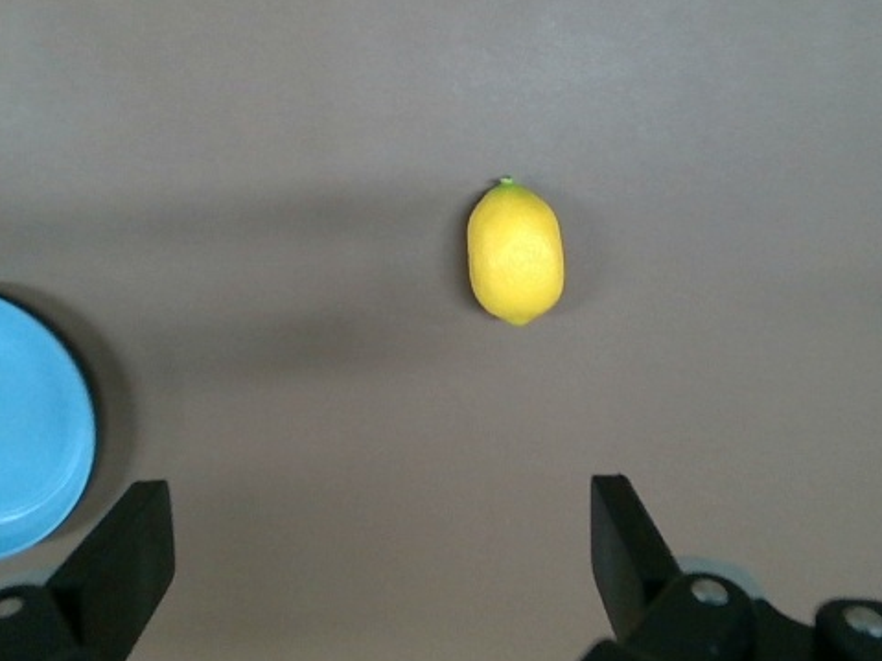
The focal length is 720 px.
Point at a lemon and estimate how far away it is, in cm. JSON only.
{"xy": [516, 253], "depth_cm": 42.8}
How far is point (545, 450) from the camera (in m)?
0.510
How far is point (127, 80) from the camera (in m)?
0.481
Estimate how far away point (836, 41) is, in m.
0.465
